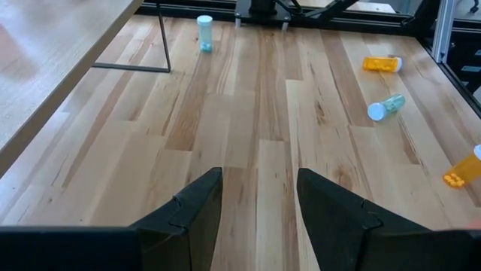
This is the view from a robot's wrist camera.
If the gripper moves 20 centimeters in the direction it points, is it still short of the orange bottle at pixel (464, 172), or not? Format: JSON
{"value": false}

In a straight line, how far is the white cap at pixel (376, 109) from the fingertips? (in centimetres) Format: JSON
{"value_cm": 33.0}

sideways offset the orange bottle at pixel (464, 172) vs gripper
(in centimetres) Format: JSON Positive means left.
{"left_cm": -26.3}

